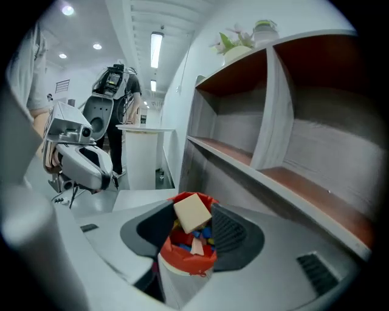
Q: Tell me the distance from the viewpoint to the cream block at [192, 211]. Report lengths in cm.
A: 8.5
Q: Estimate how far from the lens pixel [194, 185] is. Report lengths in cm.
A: 47.7
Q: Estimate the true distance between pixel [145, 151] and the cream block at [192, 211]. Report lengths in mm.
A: 758
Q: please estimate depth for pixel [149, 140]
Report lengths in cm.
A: 70.5
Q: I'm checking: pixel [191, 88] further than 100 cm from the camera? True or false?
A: false
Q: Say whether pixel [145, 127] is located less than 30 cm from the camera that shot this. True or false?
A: false
